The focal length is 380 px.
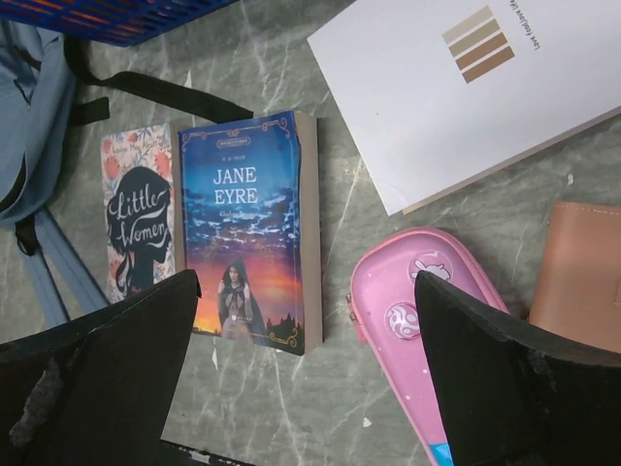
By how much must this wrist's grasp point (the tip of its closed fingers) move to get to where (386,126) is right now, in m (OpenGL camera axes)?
(0.055, 0.094, -0.125)

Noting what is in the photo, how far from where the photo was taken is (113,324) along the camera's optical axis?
0.091m

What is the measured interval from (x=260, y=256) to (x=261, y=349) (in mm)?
108

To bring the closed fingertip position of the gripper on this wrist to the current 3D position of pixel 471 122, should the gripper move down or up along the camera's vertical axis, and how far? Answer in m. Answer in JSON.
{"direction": "up", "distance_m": 0.090}

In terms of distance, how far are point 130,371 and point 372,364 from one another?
0.907 ft

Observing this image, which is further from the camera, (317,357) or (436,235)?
(317,357)

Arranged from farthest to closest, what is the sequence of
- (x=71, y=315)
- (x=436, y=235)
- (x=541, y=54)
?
(x=71, y=315)
(x=436, y=235)
(x=541, y=54)

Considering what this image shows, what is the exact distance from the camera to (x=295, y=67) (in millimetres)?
350

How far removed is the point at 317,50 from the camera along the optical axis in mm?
293

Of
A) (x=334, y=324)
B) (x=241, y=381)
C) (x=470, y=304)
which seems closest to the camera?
(x=470, y=304)

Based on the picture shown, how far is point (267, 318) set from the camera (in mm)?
351

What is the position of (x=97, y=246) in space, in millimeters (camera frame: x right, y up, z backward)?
(-288, -19, -494)

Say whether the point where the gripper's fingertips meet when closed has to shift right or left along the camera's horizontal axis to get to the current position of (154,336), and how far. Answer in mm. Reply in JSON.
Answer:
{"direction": "left", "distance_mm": 42}

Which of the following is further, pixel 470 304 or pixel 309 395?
pixel 309 395

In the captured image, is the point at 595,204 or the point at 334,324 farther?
the point at 334,324

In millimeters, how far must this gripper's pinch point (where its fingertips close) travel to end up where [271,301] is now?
206

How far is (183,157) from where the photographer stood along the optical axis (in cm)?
38.3

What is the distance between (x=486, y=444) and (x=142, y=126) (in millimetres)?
463

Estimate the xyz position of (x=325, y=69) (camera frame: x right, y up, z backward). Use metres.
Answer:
(0.006, 0.124, -0.291)

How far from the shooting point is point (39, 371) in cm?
6.6

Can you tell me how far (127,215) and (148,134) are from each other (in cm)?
9.6

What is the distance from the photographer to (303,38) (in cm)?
34.5

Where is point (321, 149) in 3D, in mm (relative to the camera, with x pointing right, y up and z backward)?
(3, 75, -346)

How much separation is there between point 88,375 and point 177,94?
0.392m

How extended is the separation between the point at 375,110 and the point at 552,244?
0.154 meters

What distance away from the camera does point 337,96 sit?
289 millimetres

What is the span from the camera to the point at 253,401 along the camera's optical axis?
15.90 inches
